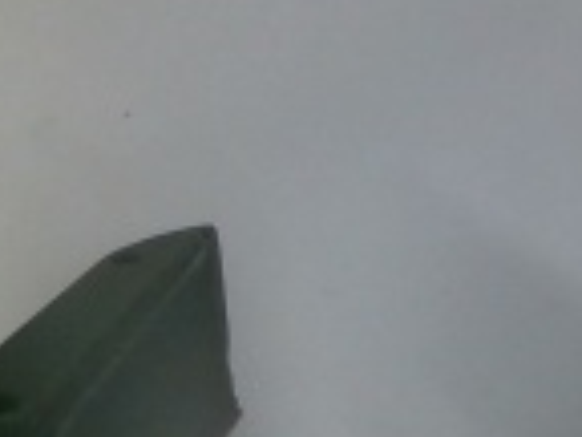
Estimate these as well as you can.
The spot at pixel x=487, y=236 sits 14.9 cm from the camera.
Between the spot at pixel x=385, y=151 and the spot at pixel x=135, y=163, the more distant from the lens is the spot at pixel x=135, y=163.
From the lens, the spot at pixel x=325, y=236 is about 16.3 cm away.
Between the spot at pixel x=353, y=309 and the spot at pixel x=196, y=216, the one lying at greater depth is the spot at pixel x=196, y=216.
